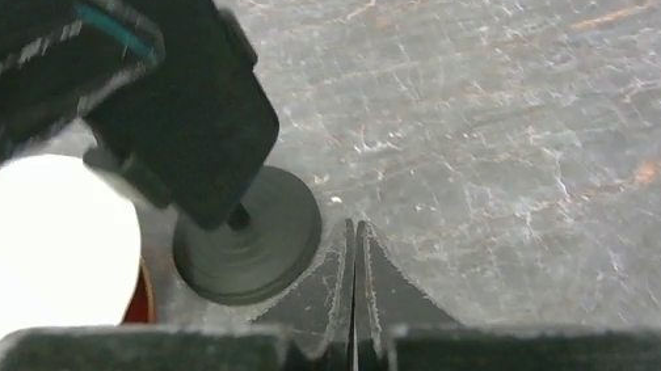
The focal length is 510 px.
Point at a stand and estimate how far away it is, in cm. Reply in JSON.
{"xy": [241, 262], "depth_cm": 36.3}
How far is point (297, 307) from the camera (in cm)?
8.6
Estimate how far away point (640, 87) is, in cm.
42.1
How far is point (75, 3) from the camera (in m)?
0.156
